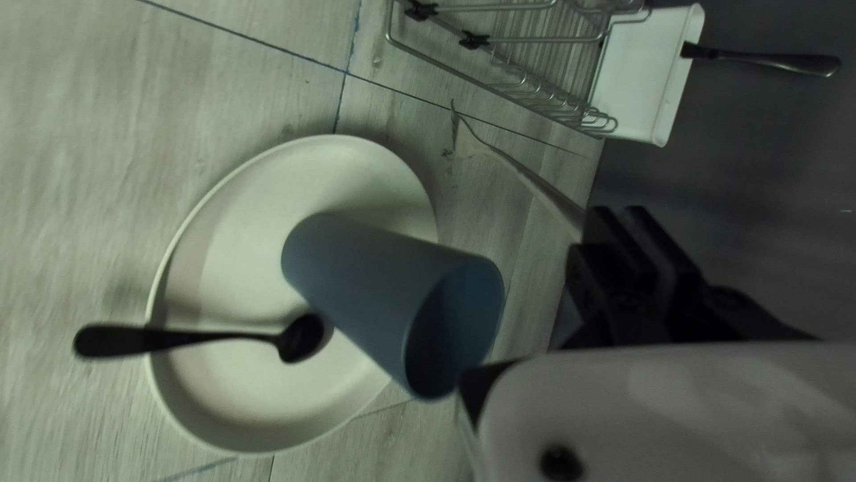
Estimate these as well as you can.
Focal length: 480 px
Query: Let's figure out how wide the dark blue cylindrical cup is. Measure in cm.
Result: 7.6 centimeters
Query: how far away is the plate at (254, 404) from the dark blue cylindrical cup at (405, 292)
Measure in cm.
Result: 19.1 centimeters
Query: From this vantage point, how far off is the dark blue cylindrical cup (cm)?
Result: 25.8 centimeters
